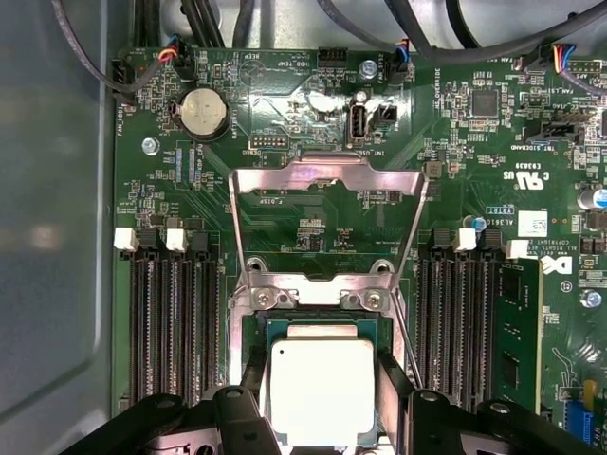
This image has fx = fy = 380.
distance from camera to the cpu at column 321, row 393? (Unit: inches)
roughly 6 inches
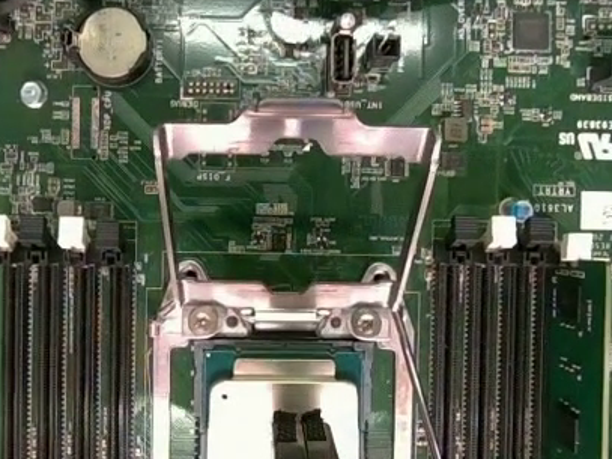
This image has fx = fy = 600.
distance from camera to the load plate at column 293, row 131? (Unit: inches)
roughly 5 inches
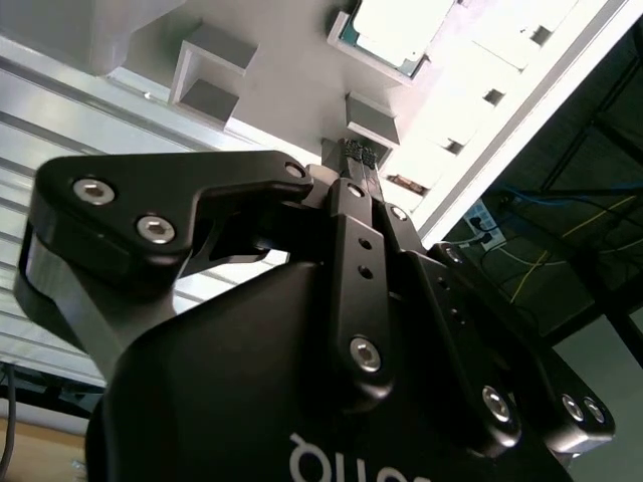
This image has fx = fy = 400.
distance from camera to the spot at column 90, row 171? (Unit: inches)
roughly 3 inches
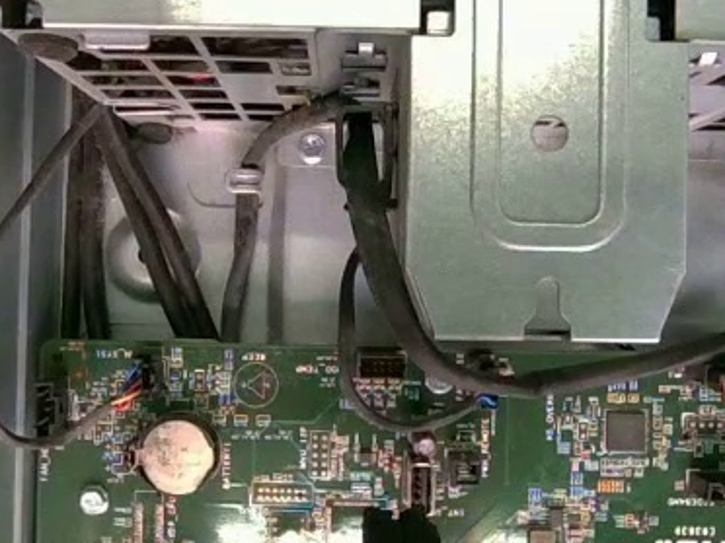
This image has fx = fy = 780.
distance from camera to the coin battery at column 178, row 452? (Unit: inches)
roughly 8 inches
